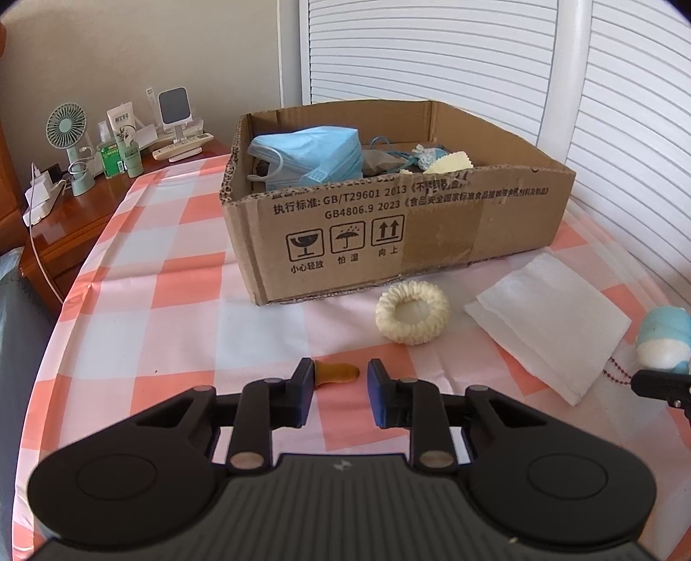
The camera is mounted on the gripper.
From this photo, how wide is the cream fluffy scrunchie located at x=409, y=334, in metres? roughly 0.045 metres
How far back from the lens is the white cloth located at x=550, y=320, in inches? Its depth is about 7.2 inches.
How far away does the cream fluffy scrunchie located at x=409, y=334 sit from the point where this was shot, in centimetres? Somewhere near 17.6 centimetres.
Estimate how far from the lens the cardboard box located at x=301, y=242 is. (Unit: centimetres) The camera is 17.5 centimetres from the cardboard box located at x=301, y=242.
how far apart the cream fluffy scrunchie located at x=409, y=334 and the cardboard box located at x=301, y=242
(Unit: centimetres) Approximately 7.9 centimetres.
